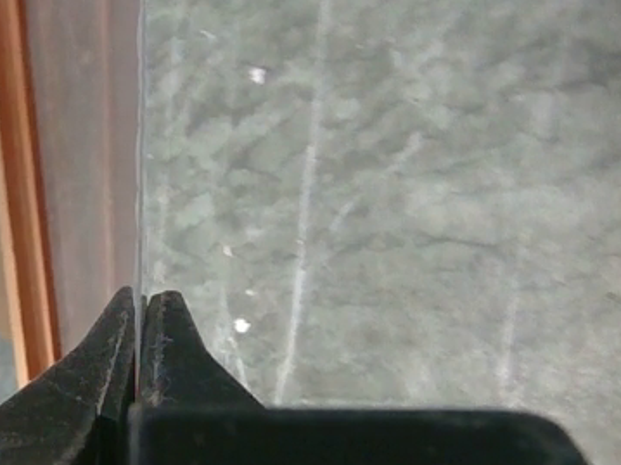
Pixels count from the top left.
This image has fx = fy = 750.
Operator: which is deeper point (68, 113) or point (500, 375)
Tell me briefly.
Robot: Point (68, 113) is further.
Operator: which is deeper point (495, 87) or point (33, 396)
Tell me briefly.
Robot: Point (495, 87) is deeper.
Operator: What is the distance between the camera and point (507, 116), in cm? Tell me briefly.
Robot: 19.9 centimetres from the camera.
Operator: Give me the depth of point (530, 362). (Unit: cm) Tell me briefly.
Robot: That's 20.8 centimetres.
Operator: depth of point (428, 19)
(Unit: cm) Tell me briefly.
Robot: Looks like 20.9 centimetres.
